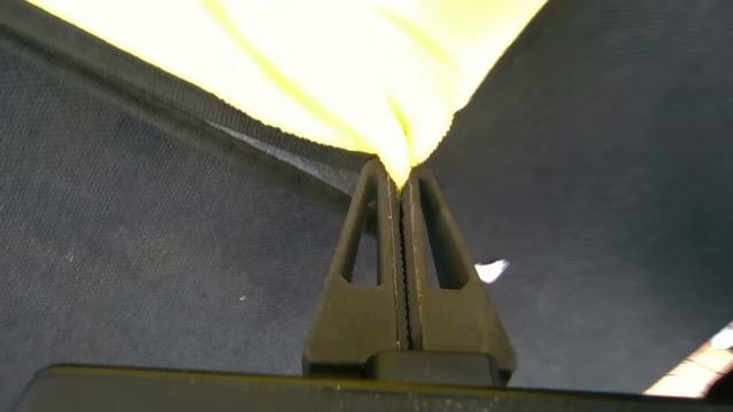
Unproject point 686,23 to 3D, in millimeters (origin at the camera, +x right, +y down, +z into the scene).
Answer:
(117, -65, 132)

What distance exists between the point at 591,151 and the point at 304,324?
14.4cm

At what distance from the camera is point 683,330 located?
0.19 meters

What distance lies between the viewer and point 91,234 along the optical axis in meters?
0.15

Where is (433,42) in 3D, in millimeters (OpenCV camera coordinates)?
(24, -53, 121)

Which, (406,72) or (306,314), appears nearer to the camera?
(406,72)

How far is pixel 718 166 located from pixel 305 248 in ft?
0.58

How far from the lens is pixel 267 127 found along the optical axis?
0.13m

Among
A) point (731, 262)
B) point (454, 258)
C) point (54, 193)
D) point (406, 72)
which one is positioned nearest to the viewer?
point (454, 258)

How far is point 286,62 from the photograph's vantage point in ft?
0.39

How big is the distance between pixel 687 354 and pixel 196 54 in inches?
10.60

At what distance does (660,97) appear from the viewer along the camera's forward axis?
141mm

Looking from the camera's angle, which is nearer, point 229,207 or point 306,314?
point 229,207

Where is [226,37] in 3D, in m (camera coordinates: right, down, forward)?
(-0.042, -0.053, 0.116)

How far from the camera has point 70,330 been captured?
16.7cm

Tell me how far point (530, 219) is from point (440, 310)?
97 mm

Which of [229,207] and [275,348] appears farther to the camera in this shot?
[275,348]

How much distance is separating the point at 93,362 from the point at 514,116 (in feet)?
0.72

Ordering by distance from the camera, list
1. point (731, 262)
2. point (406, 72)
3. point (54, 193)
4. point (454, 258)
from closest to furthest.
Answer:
point (454, 258), point (406, 72), point (54, 193), point (731, 262)

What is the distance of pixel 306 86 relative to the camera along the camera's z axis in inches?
4.84

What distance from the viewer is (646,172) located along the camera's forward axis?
5.99 inches

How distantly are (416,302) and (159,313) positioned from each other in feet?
0.45

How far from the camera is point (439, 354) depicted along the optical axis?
70 mm
